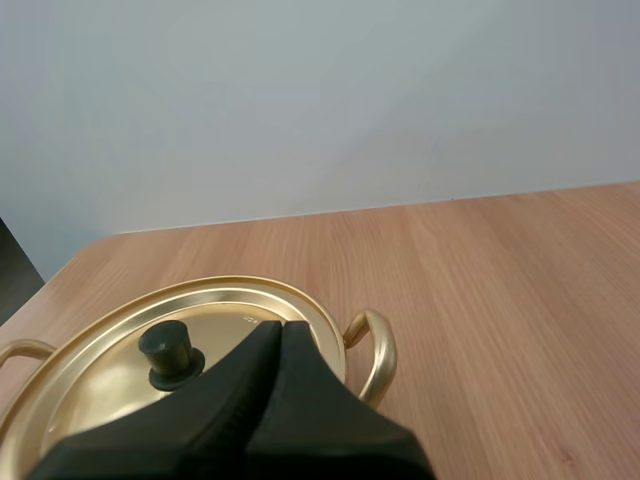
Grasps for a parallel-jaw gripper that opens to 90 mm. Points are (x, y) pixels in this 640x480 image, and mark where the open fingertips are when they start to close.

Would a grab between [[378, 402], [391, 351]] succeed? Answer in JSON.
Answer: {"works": false, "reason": "finger_hits_object"}

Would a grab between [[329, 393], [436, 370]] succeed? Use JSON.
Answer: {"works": true}

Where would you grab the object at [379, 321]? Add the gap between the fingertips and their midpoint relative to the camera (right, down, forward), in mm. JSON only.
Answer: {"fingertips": [[353, 380], [416, 370]], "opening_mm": 32, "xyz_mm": [29, 68, 193]}

